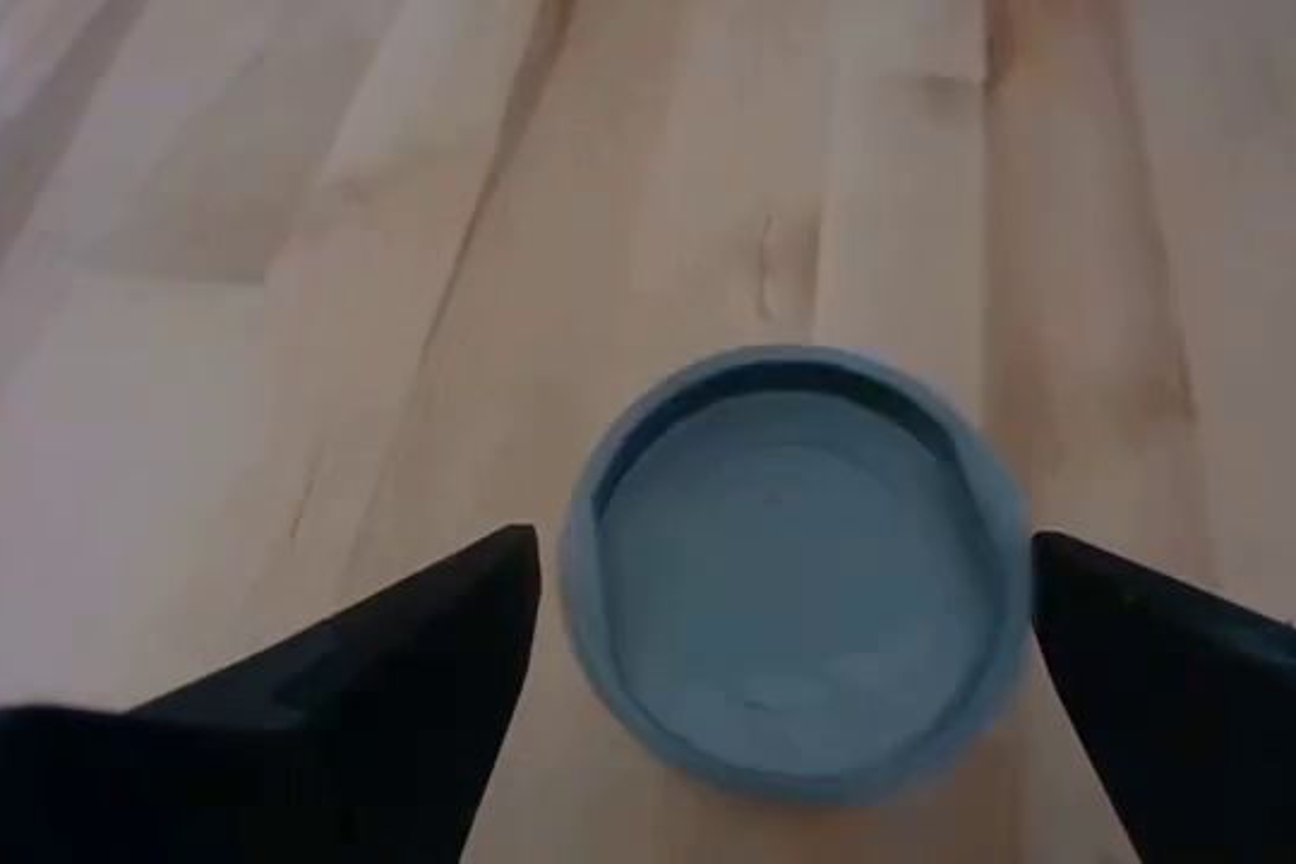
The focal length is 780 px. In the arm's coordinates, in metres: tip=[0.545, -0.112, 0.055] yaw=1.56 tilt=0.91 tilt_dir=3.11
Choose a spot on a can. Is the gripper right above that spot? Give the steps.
Can: pixel (795, 570)
Where the gripper would land: (801, 574)
Error right in the picture ≈ -0.001 m
Error up in the picture ≈ 0.001 m
Picture right, in the arm's axes = (cos(yaw), sin(yaw)) = (cos(1.56), sin(1.56)) = (0.011, 1.000)
Picture up, in the arm's axes = (-sin(yaw), cos(yaw)) = (-1.000, 0.011)
Move = error right × picture right + error up × picture up = -0.001 × (0.011, 1.000) + 0.001 × (-1.000, 0.011) = (-0.001, -0.001) m
Goal = tip + move = (0.545, -0.112) + (-0.001, -0.001) = (0.544, -0.113) m
Distance to move = √((-0.001)² + (-0.001)²) = 0.001 m
Lined up (within 0.02 m)? 0.001 < 0.02, so yes
